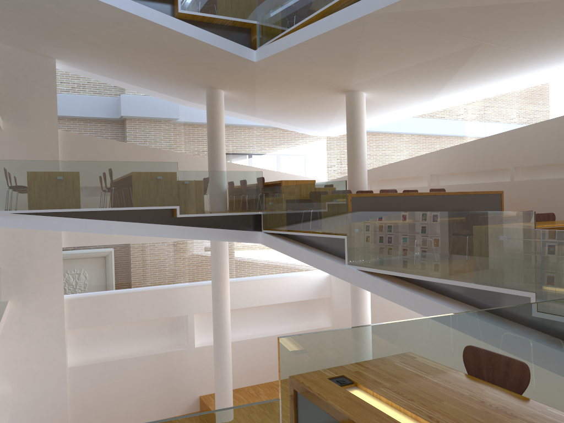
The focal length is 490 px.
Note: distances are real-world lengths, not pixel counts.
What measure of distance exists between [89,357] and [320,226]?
26.7ft

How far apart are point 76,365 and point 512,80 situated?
37.9 ft

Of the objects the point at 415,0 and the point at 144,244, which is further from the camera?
the point at 144,244

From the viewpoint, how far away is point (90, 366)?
12089 millimetres

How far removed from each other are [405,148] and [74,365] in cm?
970

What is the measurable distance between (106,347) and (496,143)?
10.4 meters

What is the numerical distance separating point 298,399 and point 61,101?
38.4 ft

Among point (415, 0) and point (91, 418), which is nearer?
point (415, 0)

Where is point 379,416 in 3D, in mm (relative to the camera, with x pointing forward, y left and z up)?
(1923, -383, -808)

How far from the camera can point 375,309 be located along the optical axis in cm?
1309

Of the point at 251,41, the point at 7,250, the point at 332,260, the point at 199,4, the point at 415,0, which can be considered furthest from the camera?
the point at 7,250

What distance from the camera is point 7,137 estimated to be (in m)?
11.2

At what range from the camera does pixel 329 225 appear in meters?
7.39

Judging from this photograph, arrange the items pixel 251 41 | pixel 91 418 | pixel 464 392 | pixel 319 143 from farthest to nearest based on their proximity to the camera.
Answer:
1. pixel 319 143
2. pixel 91 418
3. pixel 251 41
4. pixel 464 392

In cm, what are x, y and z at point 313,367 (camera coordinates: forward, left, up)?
(256, -17, -82)

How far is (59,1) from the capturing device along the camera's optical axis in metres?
8.33

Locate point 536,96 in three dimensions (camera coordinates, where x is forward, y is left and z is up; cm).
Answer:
(876, -456, 207)

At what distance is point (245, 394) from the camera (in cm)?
1336

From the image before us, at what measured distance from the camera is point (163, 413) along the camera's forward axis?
42.2ft

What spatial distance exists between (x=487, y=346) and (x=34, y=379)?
1144 centimetres

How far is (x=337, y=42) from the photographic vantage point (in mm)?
7620

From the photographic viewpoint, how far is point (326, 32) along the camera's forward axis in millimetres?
7228

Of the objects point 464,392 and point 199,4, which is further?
point 199,4
